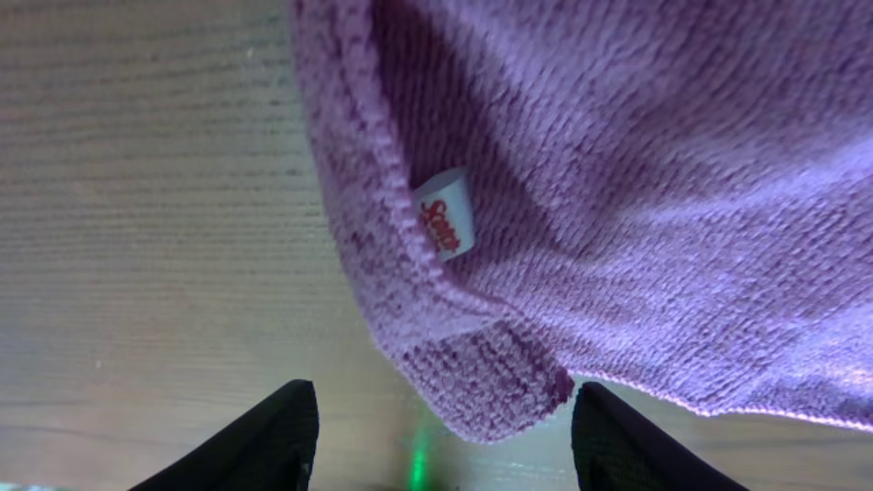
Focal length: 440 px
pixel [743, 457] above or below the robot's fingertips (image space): below
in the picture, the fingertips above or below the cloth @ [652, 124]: below
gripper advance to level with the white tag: 0.01 m
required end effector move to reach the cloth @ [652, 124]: right by 0.04 m, then up by 0.06 m, then forward by 0.00 m
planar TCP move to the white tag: right by 0.00 m, then up by 0.04 m
